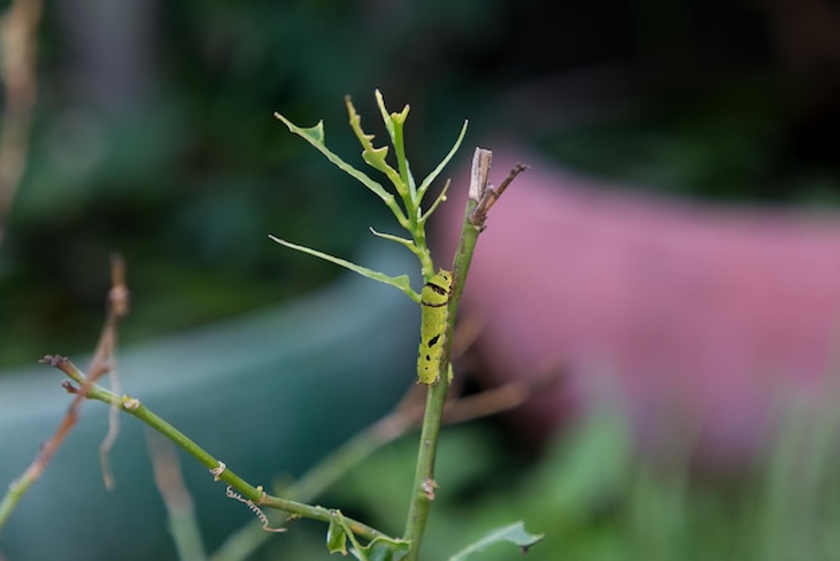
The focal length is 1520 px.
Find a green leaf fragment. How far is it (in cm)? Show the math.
Location: (357, 269)
Opposite edges: (269, 236), (419, 295)
Size in the image = sqrt((419 - 269)^2 + (295 - 236)^2) = 161 px
True size: about 4.7 cm
Distance from the camera = focal length * true size / size in the image = 1520 * 4.7 / 161 = 44.4 cm
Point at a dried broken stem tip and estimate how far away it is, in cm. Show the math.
Location: (486, 188)
Opposite edges: (477, 228), (491, 153)
Size in the image = sqrt((491 - 477)^2 + (228 - 153)^2) = 76 px
True size: about 2.2 cm
Distance from the camera = focal length * true size / size in the image = 1520 * 2.2 / 76 = 44.0 cm
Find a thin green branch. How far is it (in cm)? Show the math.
Location: (205, 455)
Opposite edges: (44, 361), (391, 538)
Size in the image = sqrt((391 - 44)^2 + (538 - 361)^2) = 390 px
True size: about 11.1 cm
Distance from the camera = focal length * true size / size in the image = 1520 * 11.1 / 390 = 43.3 cm
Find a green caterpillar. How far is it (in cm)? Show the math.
Location: (434, 325)
Opposite edges: (426, 383), (442, 269)
Size in the image = sqrt((442 - 426)^2 + (383 - 269)^2) = 115 px
True size: about 3.4 cm
Distance from the camera = focal length * true size / size in the image = 1520 * 3.4 / 115 = 44.9 cm
